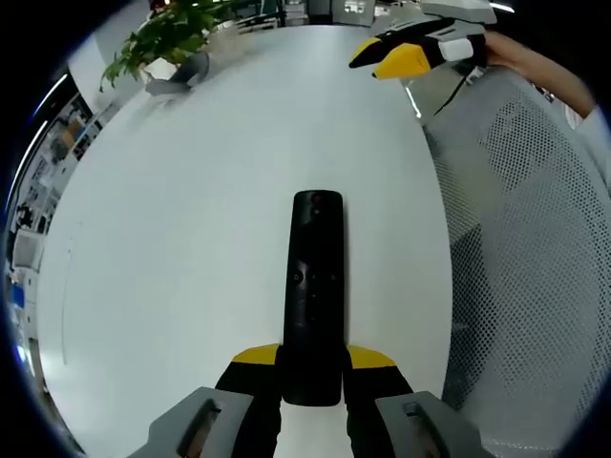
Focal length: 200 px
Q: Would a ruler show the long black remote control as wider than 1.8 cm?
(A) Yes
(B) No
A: (A) Yes
